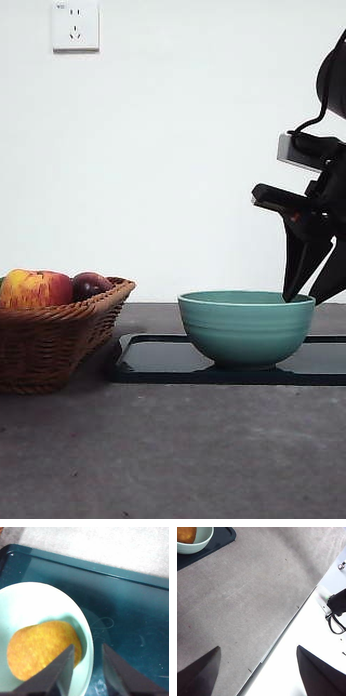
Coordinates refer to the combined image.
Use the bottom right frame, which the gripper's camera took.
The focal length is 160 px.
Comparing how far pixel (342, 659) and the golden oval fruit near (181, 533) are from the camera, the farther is pixel (342, 659).
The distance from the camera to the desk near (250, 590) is 39.0 cm.
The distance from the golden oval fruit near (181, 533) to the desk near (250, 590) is 18.1 cm.
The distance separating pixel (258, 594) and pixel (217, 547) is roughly 15.1 cm.
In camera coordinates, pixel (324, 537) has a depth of 68.1 cm.
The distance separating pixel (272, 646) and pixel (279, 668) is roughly 4.9 cm.
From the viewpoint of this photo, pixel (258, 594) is 39.9 cm away.
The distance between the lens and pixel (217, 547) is 38.8 cm.
